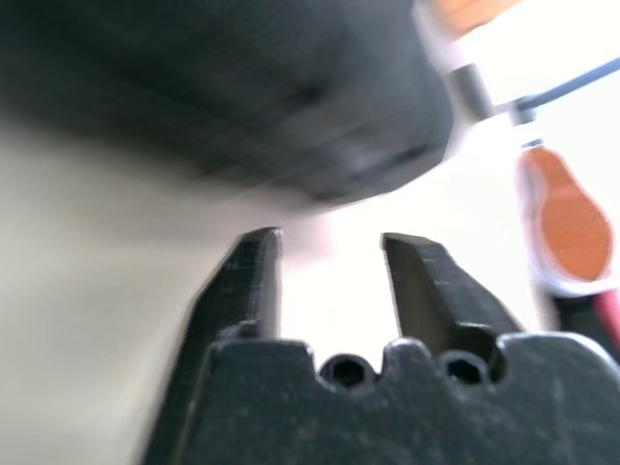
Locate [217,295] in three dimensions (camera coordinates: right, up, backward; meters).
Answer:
(-0.016, -0.012, -0.070)

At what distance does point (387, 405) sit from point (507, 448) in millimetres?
15

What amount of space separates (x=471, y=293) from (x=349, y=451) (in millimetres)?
38

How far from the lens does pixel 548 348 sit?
5.9cm

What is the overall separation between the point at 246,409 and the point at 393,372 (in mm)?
22

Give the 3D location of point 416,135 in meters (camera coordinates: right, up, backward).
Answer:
(0.045, 0.039, -0.155)

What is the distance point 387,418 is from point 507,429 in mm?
15

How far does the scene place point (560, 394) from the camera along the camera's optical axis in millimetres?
53

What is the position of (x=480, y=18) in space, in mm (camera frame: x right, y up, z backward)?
(244, 293, -524)

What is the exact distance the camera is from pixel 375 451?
0.047m

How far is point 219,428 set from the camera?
49 millimetres

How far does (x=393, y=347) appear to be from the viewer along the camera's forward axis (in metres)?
0.060

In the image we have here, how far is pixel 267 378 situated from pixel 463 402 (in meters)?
0.027

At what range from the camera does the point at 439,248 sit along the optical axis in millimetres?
84

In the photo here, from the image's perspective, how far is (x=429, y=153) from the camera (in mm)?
169

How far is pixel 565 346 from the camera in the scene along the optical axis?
59 mm

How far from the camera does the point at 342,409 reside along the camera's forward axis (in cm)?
5.1

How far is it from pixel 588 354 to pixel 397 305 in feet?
0.135
